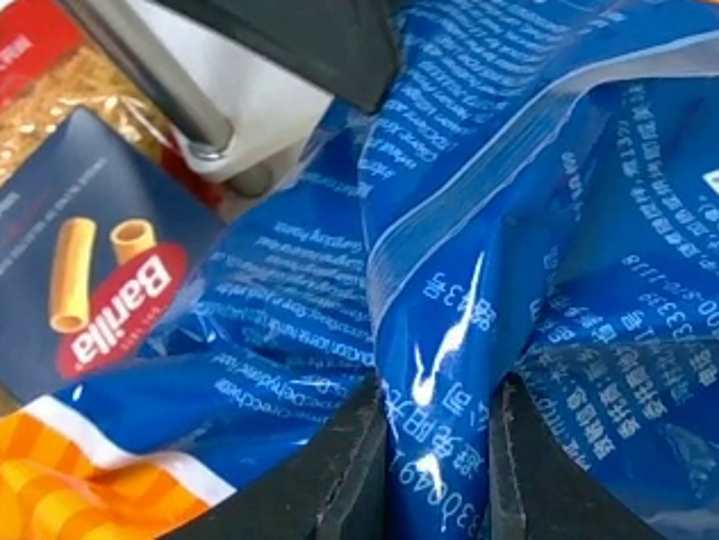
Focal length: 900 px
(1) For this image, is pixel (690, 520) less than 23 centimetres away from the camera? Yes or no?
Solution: yes
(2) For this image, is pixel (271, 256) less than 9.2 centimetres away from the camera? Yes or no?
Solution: no
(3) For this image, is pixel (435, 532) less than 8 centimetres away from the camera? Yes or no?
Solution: no
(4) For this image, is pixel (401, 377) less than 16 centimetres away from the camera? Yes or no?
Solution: yes
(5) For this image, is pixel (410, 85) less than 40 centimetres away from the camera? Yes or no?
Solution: yes
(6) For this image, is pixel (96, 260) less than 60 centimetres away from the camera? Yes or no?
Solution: yes
